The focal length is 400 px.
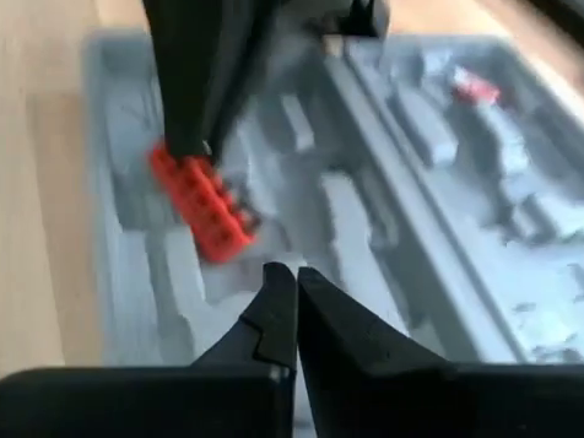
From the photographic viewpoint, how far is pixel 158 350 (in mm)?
120

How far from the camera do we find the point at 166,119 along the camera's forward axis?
135 millimetres

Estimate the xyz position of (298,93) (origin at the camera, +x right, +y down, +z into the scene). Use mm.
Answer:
(3, -66, 211)

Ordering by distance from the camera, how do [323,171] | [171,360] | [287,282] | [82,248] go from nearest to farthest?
1. [287,282]
2. [171,360]
3. [82,248]
4. [323,171]

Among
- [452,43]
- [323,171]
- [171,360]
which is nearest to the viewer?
[171,360]

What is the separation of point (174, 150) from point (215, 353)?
0.312ft

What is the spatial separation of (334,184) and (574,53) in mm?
286

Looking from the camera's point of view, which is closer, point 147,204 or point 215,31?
point 215,31

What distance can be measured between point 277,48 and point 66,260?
111 mm

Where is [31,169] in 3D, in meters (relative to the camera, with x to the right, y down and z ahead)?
(-0.110, -0.021, 0.159)

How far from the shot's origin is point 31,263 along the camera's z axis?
13.8cm

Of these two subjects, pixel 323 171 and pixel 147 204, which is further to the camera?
pixel 323 171

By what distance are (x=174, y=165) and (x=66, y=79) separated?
0.315 ft

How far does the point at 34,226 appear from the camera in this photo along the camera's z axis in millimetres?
146

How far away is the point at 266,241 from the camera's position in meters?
0.163

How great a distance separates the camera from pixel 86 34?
21.1 cm

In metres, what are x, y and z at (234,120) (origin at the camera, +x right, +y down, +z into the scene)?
(-0.021, -0.036, 0.145)

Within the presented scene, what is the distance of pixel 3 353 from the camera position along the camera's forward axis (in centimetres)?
12.1

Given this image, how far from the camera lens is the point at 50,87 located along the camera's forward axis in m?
0.184

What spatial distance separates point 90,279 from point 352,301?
104 mm

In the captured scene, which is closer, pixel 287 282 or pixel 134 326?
pixel 287 282

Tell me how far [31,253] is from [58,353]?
0.132 feet

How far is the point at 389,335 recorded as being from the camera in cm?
6.9
